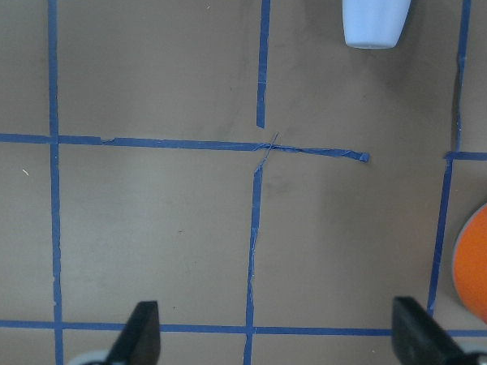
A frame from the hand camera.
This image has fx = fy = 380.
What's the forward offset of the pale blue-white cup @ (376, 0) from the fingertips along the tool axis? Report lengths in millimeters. 240 millimeters.
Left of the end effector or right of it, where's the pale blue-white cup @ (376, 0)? Right.
